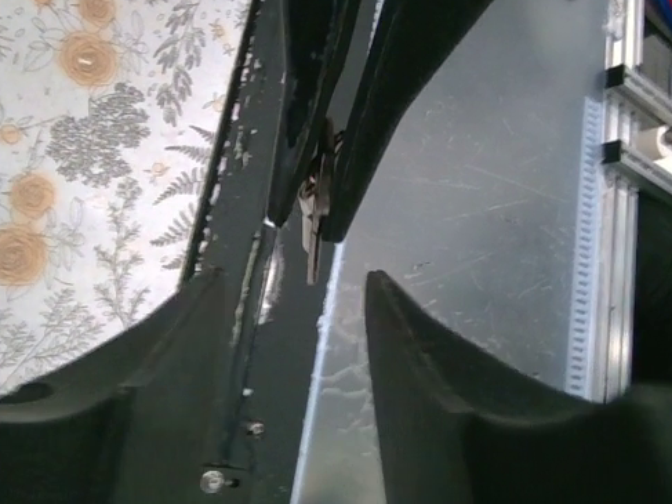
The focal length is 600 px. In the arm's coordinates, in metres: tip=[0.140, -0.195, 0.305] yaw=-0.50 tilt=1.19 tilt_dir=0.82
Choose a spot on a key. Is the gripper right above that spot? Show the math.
Key: pixel (311, 227)
Spot straight below the gripper: (65, 321)
Offset right in the picture ≈ -0.006 m (as if seen from straight overhead; perspective puts the point's pixel right of the landing spot)
Offset up in the picture ≈ 0.009 m
Picture right, in the arm's axes = (cos(yaw), sin(yaw)) = (cos(-0.50), sin(-0.50)) = (0.878, -0.479)
Picture up, in the arm's axes = (-sin(yaw), cos(yaw)) = (0.479, 0.878)
Move = offset right × picture right + offset up × picture up = -0.006 × (0.878, -0.479) + 0.009 × (0.479, 0.878) = (-0.001, 0.011) m
New position = tip + move = (0.140, -0.195) + (-0.001, 0.011) = (0.139, -0.184) m
Length of the move = √((-0.001)² + 0.011²) = 0.011 m
Lined up (within 0.02 m)? 0.011 < 0.02, so yes
